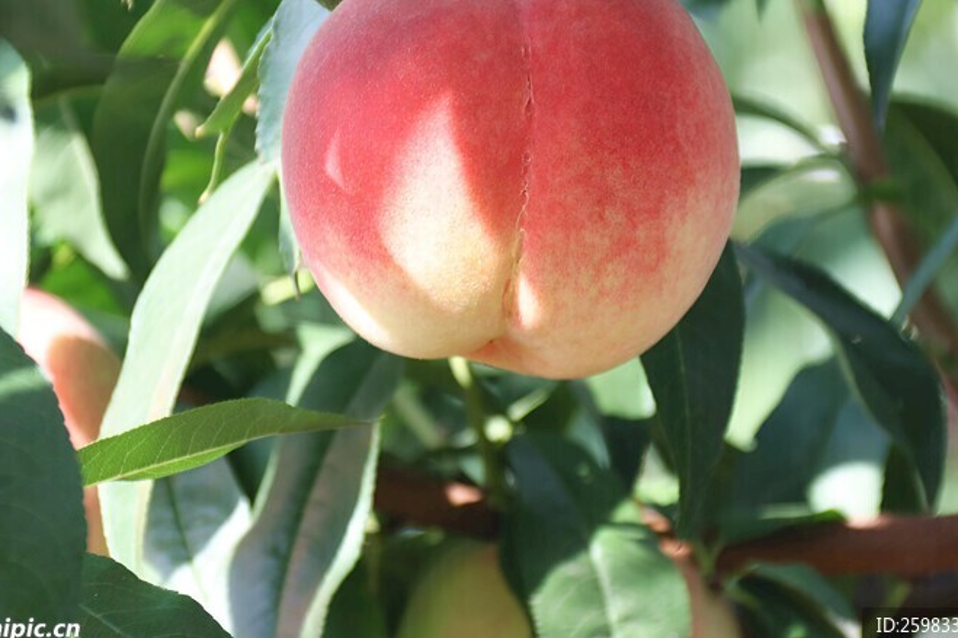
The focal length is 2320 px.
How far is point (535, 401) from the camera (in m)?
0.539
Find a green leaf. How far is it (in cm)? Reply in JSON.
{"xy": [170, 336], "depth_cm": 42.2}
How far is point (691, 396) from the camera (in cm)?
44.3
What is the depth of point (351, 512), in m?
0.441
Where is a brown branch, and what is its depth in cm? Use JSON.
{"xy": [906, 244], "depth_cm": 56.8}
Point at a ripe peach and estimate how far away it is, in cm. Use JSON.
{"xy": [510, 164], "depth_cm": 35.8}
